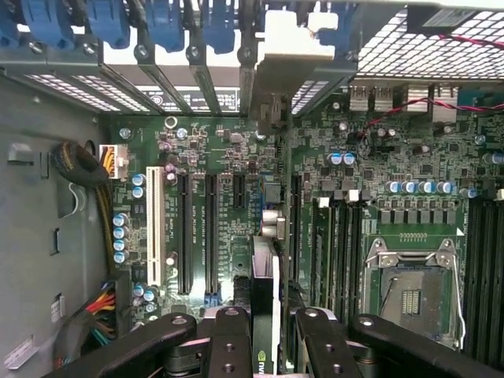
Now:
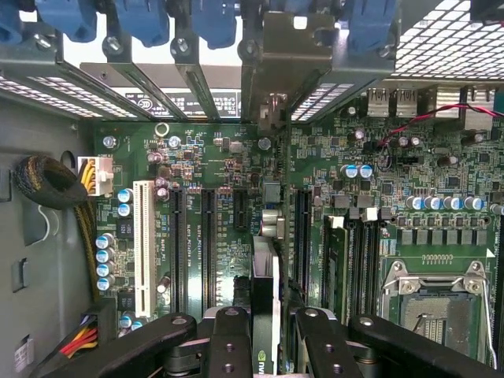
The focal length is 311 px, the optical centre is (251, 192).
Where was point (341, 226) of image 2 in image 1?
[327, 205]
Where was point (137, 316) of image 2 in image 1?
[149, 284]
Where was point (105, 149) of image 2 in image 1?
[121, 139]
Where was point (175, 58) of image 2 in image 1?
[189, 61]
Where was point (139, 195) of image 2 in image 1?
[151, 179]
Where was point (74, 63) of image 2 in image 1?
[109, 65]
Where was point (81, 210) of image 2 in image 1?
[101, 192]
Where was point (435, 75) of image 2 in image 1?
[404, 74]
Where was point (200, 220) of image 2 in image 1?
[204, 201]
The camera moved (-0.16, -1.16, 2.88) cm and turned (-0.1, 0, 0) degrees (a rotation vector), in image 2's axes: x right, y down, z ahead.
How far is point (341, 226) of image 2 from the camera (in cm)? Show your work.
Match in image 1: (327, 205)
Lens distortion: small
Without the rotation = (327, 205) rotated by (0.1, 0, 0) degrees = (327, 204)
Shift in y = 204 - 226 = -22 px
Pixels from centre = 204 - 192 = 12 px
Depth = (focal length * move down - pixels from centre * move ahead) / shift = (311 * (-1.16) - 12 * 2.88) / (-22) = (-360.76 - 34.56) / (-22) = -395.32 / (-22) = 18.0 cm
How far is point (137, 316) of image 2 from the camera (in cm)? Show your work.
Match in image 1: (149, 284)
Lens distortion: small
Without the rotation = (149, 284) rotated by (0.1, 0, 0) degrees = (149, 283)
Shift in y = 283 - 316 = -33 px
Pixels from centre = 283 - 192 = 91 px
Depth = (focal length * move down - pixels from centre * move ahead) / shift = (311 * (-1.16) - 91 * 2.88) / (-33) = (-360.76 - 262.08) / (-33) = -622.84 / (-33) = 18.9 cm
